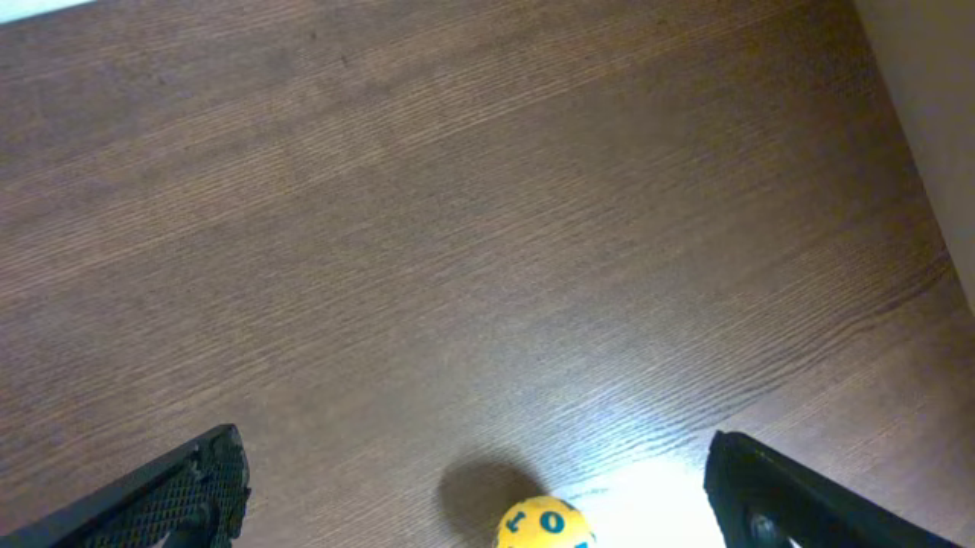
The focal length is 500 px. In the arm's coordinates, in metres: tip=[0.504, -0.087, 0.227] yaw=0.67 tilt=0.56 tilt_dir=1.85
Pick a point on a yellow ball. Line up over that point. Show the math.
Yellow ball: pixel (543, 524)
Going straight down, the gripper lands at: (401, 354)
Offset right in the picture: about 0.079 m
Offset up in the picture: about -0.093 m
Picture right, in the arm's axes = (cos(yaw), sin(yaw)) = (cos(0.67), sin(0.67)) = (0.784, 0.621)
Picture up, in the arm's axes = (-sin(yaw), cos(yaw)) = (-0.621, 0.784)
Move = offset right * picture right + offset up * picture up = 0.079 * (0.784, 0.621) + (-0.093) * (-0.621, 0.784) = (0.120, -0.024) m
New position = tip + move = (0.504, -0.087) + (0.120, -0.024) = (0.624, -0.111) m
Length of the move = sqrt(0.120^2 + (-0.024)^2) = 0.122 m
Lined up already (within 0.02 m)? 0.122 >= 0.02, so no
